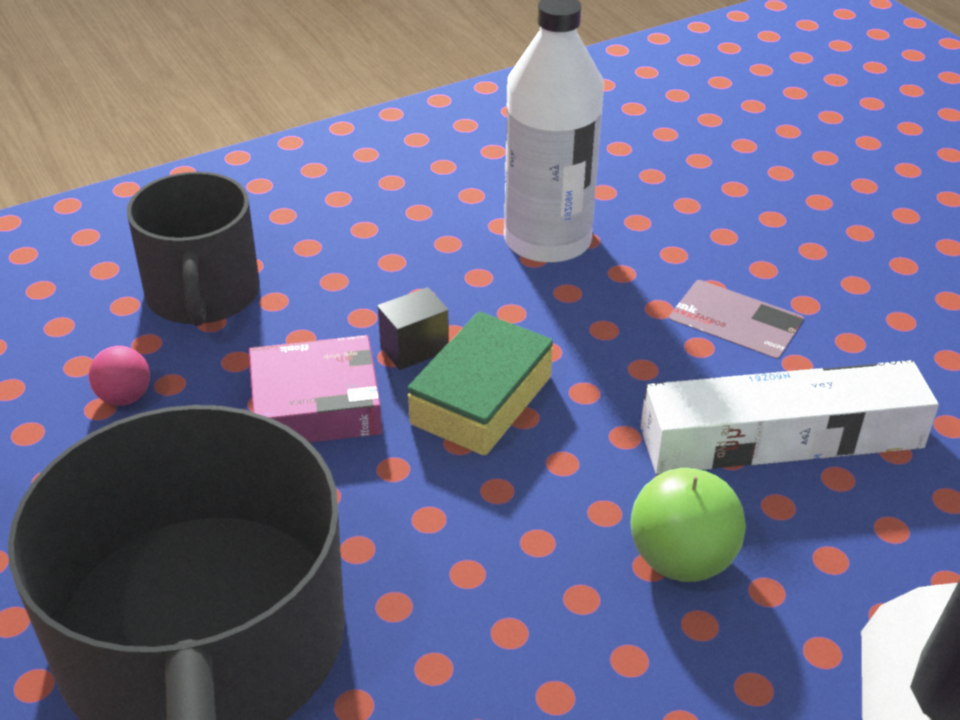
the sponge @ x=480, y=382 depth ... 84.3 centimeters.
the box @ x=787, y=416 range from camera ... 81.2 centimeters.
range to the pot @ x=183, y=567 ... 76.5 centimeters.
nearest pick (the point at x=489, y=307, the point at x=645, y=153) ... The point at x=489, y=307.
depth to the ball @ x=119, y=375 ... 84.8 centimeters.
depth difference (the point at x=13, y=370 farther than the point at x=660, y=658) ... 17.6 centimeters.
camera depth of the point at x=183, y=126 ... 290.7 centimeters.
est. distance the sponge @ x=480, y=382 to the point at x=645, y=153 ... 36.2 centimeters.
